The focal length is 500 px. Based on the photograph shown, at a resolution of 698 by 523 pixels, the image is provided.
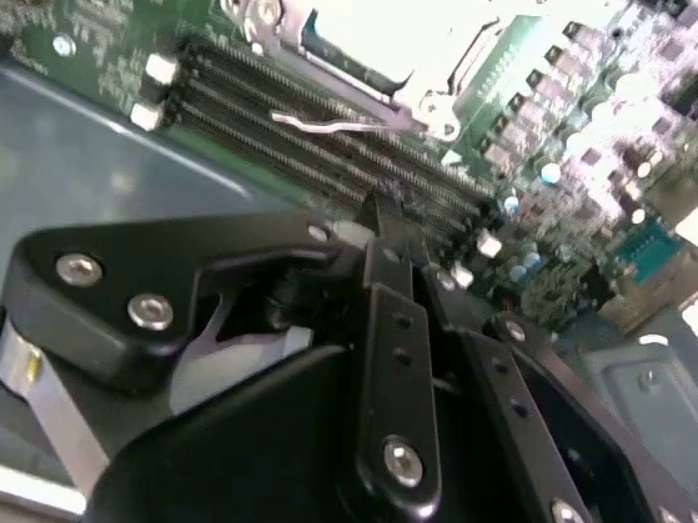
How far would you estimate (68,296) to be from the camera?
67 millimetres

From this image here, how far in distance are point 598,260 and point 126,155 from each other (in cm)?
21.2

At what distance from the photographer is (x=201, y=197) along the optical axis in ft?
0.64

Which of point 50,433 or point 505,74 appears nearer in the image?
point 50,433

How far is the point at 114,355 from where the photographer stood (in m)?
0.07

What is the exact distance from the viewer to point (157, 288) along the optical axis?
0.08 m

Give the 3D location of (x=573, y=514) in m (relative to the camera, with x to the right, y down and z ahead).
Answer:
(0.030, 0.034, 0.066)

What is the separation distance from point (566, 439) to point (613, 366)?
0.376 feet

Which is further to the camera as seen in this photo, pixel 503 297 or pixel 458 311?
pixel 503 297

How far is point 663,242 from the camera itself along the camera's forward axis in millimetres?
215

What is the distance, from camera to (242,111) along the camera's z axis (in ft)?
0.65

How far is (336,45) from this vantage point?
177mm

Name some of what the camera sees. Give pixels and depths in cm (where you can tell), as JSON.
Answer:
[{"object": "cpu", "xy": [377, 0], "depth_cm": 16.7}, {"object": "thin wire lever", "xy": [315, 127]}, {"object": "silver cover", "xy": [488, 31], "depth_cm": 17.4}]

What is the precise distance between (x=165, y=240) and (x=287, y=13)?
12.0 centimetres

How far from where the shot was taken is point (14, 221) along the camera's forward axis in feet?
0.47

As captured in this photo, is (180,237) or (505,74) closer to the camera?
(180,237)

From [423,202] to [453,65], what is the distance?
60 mm

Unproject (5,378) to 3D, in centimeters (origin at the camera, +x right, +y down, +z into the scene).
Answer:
(-5.3, 1.8, 7.7)
